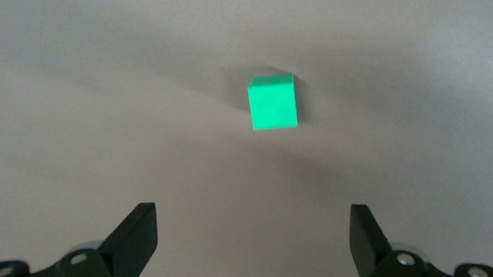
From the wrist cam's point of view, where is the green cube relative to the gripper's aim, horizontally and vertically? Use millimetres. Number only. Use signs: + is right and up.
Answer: (9, 52)
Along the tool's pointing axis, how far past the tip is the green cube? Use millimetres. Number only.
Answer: 84
